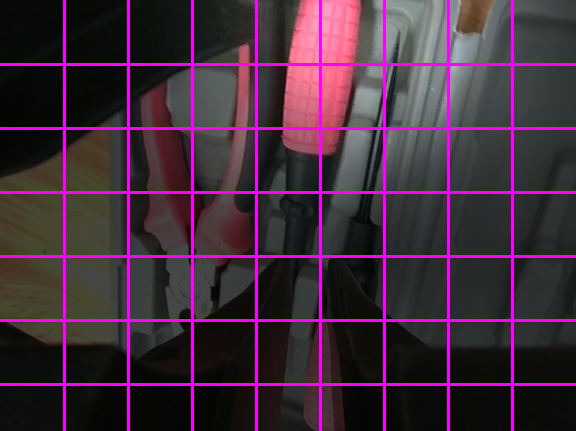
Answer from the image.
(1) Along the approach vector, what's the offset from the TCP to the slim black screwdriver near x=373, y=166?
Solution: 37 millimeters
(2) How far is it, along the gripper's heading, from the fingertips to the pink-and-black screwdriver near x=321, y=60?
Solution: 53 millimeters
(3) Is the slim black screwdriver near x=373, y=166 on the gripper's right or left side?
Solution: Right
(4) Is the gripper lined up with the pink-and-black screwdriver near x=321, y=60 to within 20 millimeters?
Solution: No
